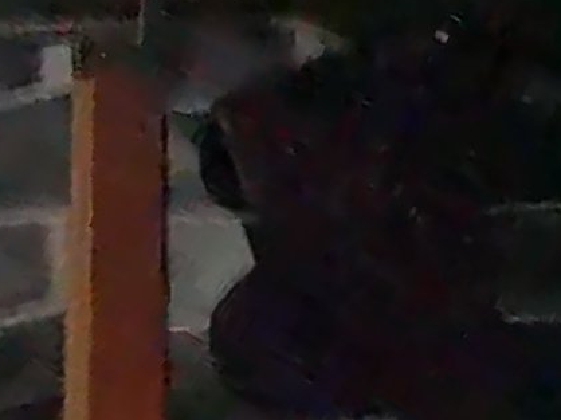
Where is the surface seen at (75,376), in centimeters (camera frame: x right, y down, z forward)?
(-10.4, 8.4, 51.9)

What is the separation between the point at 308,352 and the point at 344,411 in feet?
0.123

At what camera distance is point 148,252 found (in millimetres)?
548

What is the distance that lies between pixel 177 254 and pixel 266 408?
9.8 cm

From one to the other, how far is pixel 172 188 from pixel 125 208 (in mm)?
28

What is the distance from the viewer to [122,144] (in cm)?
57.4

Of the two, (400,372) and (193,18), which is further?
(193,18)

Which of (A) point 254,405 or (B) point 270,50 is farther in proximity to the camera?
(B) point 270,50

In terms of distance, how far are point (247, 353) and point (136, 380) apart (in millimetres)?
59

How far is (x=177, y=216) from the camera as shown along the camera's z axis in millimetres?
555

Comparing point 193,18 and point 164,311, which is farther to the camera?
point 193,18

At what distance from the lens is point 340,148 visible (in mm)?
580

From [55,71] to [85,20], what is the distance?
0.035 meters

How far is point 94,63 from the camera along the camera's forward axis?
582 mm

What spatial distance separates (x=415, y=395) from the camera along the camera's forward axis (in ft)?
1.702

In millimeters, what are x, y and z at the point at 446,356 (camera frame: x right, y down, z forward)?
(86, 76, 526)

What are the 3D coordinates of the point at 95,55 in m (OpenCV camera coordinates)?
(-0.106, -0.089, 0.582)

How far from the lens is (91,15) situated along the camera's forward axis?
23.32 inches

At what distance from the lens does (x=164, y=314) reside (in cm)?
54.3

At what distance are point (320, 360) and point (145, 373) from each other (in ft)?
0.297

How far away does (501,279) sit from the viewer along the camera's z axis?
1.752ft
